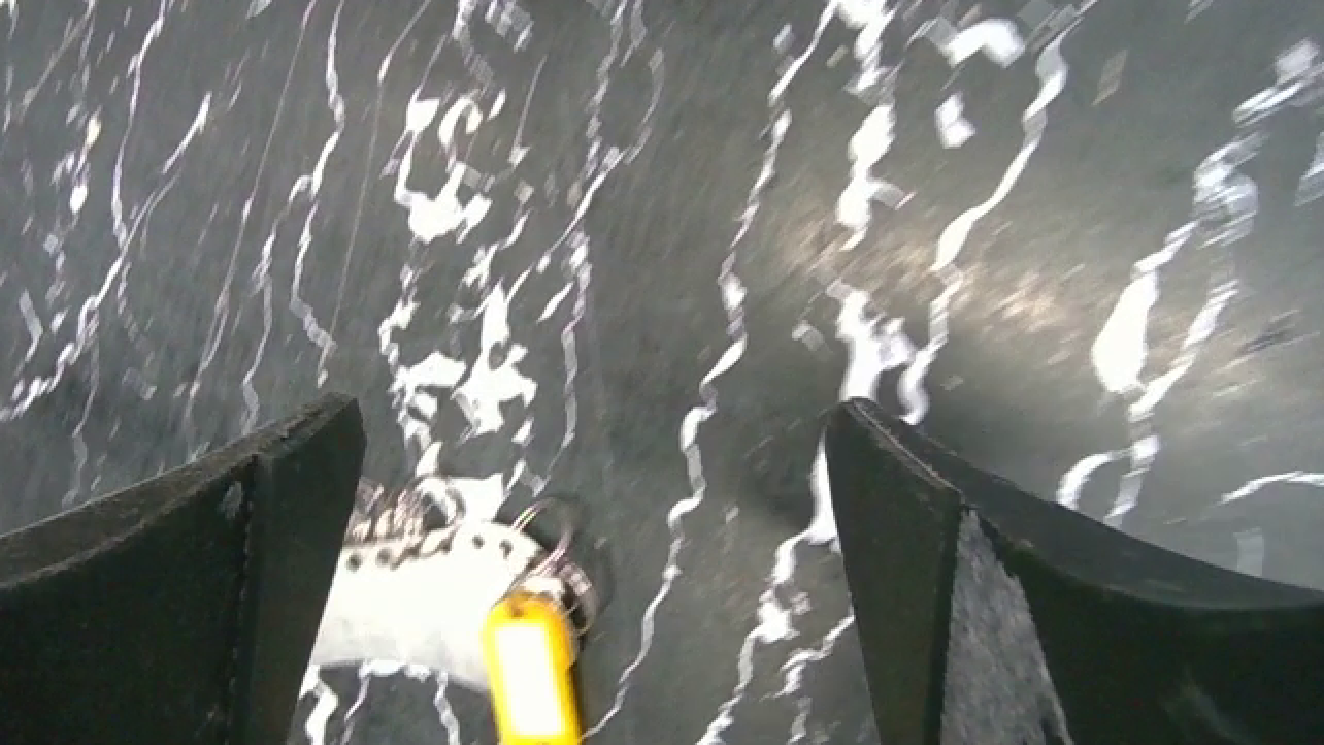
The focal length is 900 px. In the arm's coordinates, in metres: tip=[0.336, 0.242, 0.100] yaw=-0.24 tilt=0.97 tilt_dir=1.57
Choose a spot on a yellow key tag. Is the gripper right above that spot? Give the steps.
Yellow key tag: at (528, 640)
Where the gripper would land: (715, 396)
Offset right in the picture: about -0.049 m
Offset up in the picture: about -0.064 m
Picture right, in the arm's axes = (cos(yaw), sin(yaw)) = (cos(-0.24), sin(-0.24)) = (0.971, -0.238)
Picture up, in the arm's axes = (-sin(yaw), cos(yaw)) = (0.238, 0.971)
Move = offset right * picture right + offset up * picture up = -0.049 * (0.971, -0.238) + (-0.064) * (0.238, 0.971) = (-0.063, -0.050) m
Goal = tip + move = (0.336, 0.242) + (-0.063, -0.050) = (0.273, 0.192) m
Length of the move = sqrt((-0.063)^2 + (-0.050)^2) = 0.080 m
Lined up (within 0.02 m)? 0.080 >= 0.02, so no
